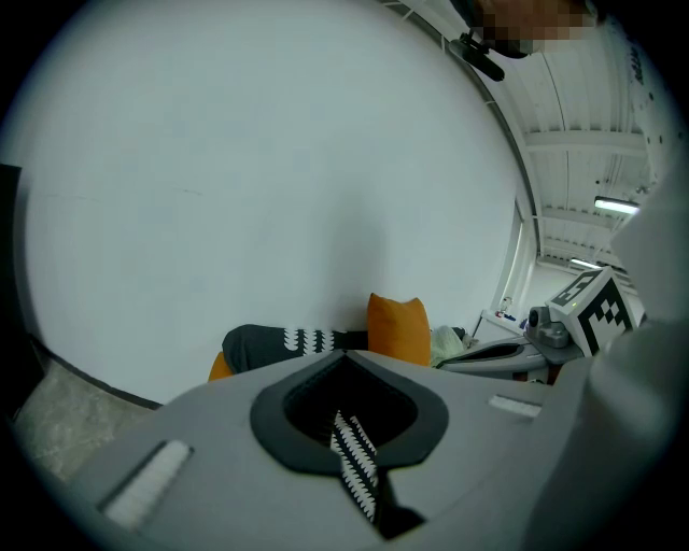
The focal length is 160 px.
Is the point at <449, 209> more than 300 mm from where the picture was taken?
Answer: yep
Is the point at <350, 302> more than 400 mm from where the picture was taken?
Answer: yep
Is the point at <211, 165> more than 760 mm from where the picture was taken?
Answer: nope
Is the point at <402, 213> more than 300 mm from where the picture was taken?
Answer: yep
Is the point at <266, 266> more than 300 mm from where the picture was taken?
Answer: yep
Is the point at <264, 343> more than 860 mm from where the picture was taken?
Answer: nope
